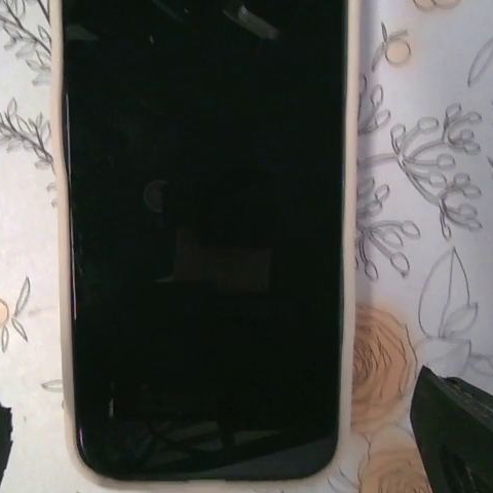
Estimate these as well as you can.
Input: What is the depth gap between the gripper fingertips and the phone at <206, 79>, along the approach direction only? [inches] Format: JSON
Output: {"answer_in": 1.9}
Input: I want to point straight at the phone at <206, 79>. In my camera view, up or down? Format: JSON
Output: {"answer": "up"}
